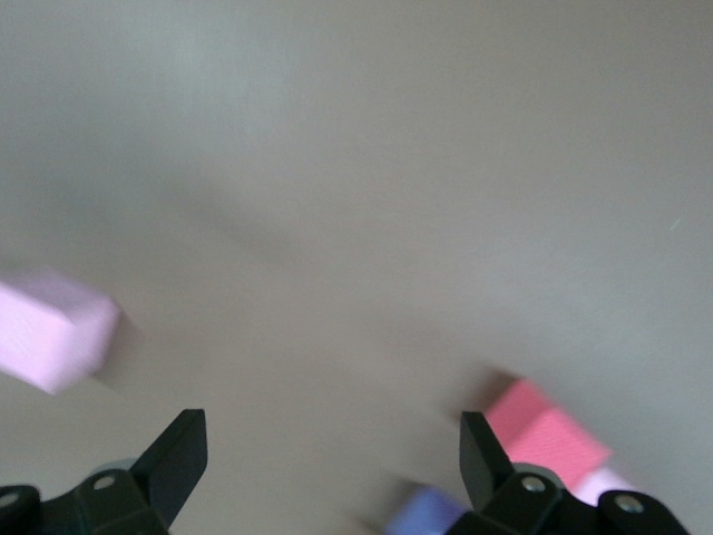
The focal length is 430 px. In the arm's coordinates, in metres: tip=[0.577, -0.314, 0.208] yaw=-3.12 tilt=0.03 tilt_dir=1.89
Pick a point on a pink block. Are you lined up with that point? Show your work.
Pink block: pixel (58, 323)
Spot straight below the gripper: (346, 315)
Gap right in the picture ≈ -0.213 m
Gap up in the picture ≈ 0.011 m
Picture right, in the arm's axes = (cos(yaw), sin(yaw)) = (cos(-3.12), sin(-3.12)) = (-1.000, -0.022)
Picture up, in the arm's axes = (-sin(yaw), cos(yaw)) = (0.022, -1.000)
Move = gap right × picture right + gap up × picture up = -0.213 × (-1.000, -0.022) + 0.011 × (0.022, -1.000) = (0.213, -0.006) m
Target = tip + move = (0.577, -0.314) + (0.213, -0.006) = (0.790, -0.320) m
Distance to move = √(0.213² + (-0.006)²) = 0.213 m
Lined up (within 0.02 m)? 0.213 ≥ 0.02, so no
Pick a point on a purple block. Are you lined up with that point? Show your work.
Purple block: pixel (431, 512)
Spot straight below the gripper: (346, 315)
Gap right in the picture ≈ 0.069 m
Gap up in the picture ≈ -0.168 m
Picture right, in the arm's axes = (cos(yaw), sin(yaw)) = (cos(-3.12), sin(-3.12)) = (-1.000, -0.022)
Picture up, in the arm's axes = (-sin(yaw), cos(yaw)) = (0.022, -1.000)
Move = gap right × picture right + gap up × picture up = 0.069 × (-1.000, -0.022) + (-0.168) × (0.022, -1.000) = (-0.073, 0.166) m
Target = tip + move = (0.577, -0.314) + (-0.073, 0.166) = (0.504, -0.148) m
Distance to move = √((-0.073)² + 0.166²) = 0.181 m
Lined up (within 0.02 m)? 0.181 ≥ 0.02, so no
